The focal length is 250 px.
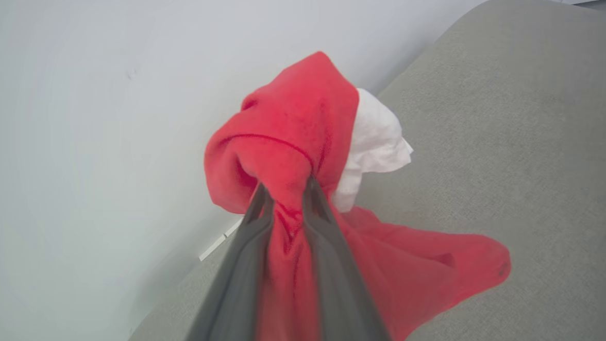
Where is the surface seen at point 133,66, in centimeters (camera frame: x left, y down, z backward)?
(23.1, -14.2, -33.0)

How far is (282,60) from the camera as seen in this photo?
1.534 feet

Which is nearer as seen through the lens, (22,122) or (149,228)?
(22,122)

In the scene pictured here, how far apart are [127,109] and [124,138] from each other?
4.8 cm

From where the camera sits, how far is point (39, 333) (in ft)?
1.578

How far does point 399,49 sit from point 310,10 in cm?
33.6

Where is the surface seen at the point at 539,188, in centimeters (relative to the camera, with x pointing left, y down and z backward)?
(-31.7, 2.4, -32.8)

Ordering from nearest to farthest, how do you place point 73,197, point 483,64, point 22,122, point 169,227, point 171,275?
point 22,122
point 73,197
point 483,64
point 169,227
point 171,275

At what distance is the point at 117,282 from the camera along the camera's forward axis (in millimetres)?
533

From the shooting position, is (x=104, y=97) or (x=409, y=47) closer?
(x=104, y=97)

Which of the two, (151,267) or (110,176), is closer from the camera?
(110,176)

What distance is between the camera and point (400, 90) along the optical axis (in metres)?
0.504

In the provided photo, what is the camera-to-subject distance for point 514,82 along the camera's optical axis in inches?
16.77

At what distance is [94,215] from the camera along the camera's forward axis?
41.4 centimetres

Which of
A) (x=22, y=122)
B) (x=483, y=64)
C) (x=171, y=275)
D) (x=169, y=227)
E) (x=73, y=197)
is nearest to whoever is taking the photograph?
(x=22, y=122)

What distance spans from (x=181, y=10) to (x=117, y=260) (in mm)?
488

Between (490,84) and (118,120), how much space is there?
0.613 meters

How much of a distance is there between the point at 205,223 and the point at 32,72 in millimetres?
410

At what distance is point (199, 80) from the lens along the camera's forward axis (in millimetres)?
397

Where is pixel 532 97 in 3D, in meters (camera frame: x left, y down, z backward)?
(-0.378, -0.121, -0.401)

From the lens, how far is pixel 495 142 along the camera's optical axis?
0.377 metres

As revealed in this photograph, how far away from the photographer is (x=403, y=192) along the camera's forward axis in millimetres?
378

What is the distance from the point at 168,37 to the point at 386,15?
47.6 centimetres
